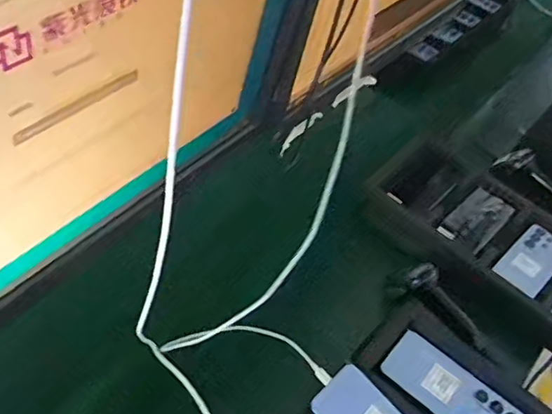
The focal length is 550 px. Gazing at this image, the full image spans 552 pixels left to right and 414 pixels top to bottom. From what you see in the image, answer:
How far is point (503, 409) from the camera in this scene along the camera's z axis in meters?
0.645

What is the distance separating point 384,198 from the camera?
957 millimetres

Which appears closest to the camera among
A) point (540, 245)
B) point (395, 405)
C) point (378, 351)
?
point (395, 405)

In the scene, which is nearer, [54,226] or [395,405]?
[54,226]

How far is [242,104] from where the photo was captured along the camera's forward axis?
0.430m

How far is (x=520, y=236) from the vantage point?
943 mm

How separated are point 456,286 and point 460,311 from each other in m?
0.039

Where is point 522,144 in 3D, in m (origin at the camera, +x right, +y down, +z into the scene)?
(0.490, -0.122, 1.136)

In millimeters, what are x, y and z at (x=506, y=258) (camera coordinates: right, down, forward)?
(370, 84, 906)

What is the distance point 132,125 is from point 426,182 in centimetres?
79.8

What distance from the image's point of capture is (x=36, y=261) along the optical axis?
1.137 feet

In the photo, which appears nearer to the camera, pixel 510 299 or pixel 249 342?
pixel 249 342

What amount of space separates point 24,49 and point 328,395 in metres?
0.504

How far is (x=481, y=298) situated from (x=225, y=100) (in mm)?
615

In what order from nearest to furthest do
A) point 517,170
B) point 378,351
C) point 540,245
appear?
1. point 378,351
2. point 540,245
3. point 517,170

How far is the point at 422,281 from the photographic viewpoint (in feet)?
2.827

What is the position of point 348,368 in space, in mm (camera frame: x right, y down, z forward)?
(84, 187, 632)

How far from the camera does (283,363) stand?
64.7 cm

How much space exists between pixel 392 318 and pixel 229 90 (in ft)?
1.941

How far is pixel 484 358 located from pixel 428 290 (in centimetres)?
12.7

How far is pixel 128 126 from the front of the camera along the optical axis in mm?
344

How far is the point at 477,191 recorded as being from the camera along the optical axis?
99.0 centimetres

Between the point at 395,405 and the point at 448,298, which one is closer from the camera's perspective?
the point at 395,405
